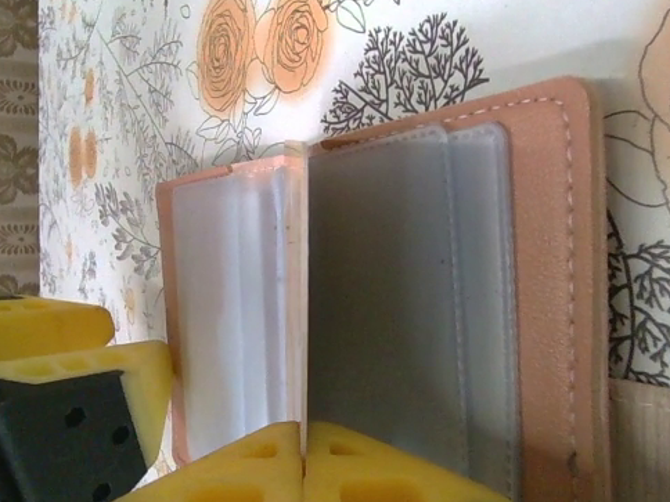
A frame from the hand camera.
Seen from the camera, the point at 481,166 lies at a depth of 9.1 centimetres.
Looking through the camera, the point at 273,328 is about 13.8 centimetres away.
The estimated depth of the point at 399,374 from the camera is 10.8 centimetres.
